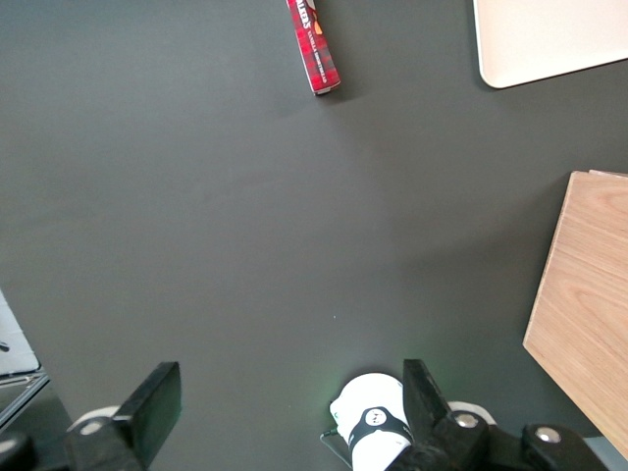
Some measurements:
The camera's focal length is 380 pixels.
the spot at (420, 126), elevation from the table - 0in
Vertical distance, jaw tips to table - 21in
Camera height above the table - 26in
